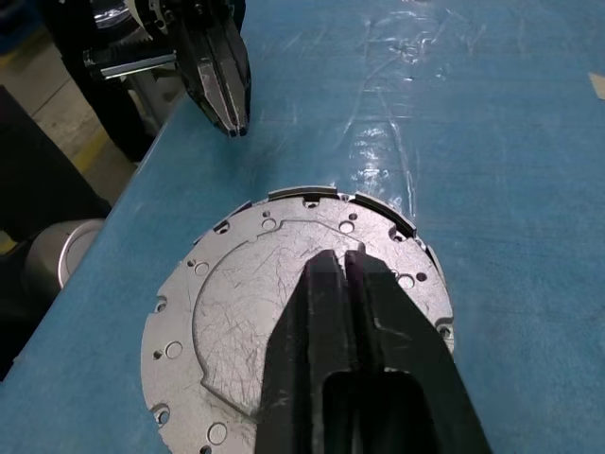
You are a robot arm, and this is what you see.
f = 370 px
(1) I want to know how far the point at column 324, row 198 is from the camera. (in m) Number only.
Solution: 0.134
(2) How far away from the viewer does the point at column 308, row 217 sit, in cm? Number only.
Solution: 12.7
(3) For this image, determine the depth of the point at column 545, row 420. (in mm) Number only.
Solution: 121
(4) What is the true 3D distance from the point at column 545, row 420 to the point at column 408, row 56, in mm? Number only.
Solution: 236
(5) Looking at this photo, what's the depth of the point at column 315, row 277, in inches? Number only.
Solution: 3.4
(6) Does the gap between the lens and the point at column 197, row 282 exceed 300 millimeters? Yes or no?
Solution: No.
